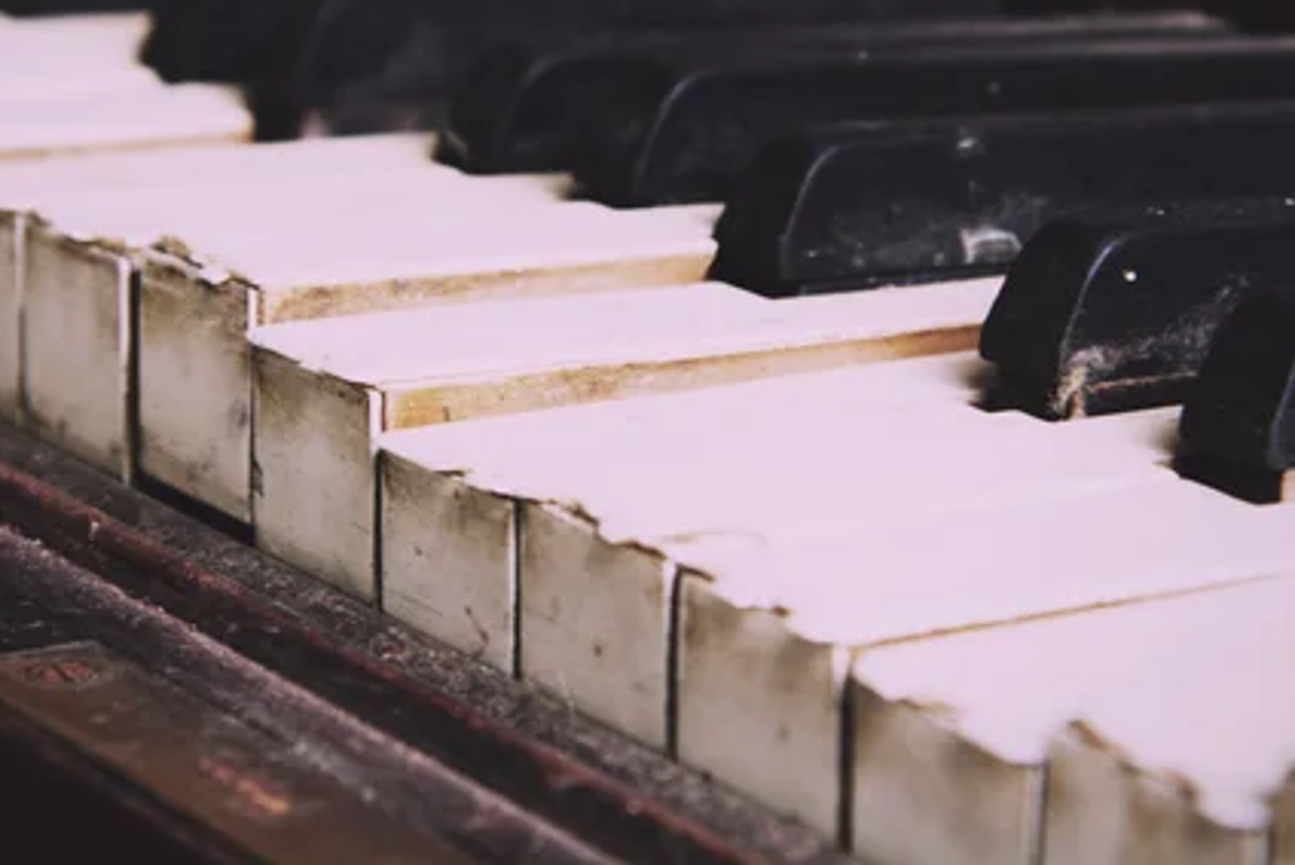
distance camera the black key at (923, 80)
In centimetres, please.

43.8 centimetres

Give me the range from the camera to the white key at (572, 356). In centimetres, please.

35.6 centimetres

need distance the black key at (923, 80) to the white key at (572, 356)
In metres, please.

0.092 metres

